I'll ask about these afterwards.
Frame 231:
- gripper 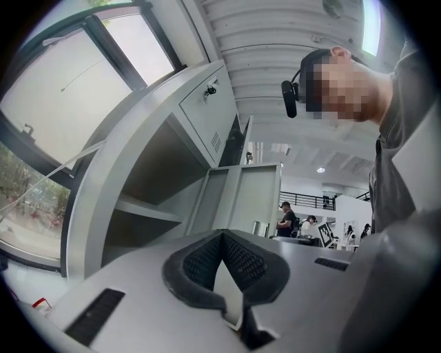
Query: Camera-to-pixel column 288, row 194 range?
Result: 600.7 centimetres.
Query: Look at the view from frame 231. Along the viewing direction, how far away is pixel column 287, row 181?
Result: 598.4 centimetres.
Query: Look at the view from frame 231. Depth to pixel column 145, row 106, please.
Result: 14.6 centimetres.
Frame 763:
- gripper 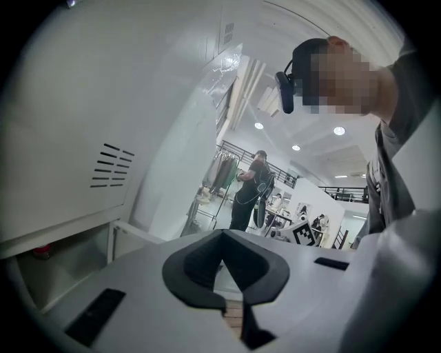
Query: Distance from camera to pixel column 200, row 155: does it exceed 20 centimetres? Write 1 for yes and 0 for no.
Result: 1
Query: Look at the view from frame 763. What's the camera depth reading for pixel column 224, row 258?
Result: 9.4 centimetres.
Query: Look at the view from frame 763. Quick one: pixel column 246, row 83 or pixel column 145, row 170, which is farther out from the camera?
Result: Pixel column 246, row 83.
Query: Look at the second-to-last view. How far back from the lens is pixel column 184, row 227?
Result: 35.4 centimetres.
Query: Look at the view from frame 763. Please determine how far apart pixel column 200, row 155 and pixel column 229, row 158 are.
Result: 164.6 centimetres.
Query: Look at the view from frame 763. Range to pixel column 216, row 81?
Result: 44.3 centimetres.
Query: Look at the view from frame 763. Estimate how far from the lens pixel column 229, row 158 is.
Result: 201.9 centimetres.
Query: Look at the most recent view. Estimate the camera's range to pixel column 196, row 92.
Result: 22.1 centimetres.
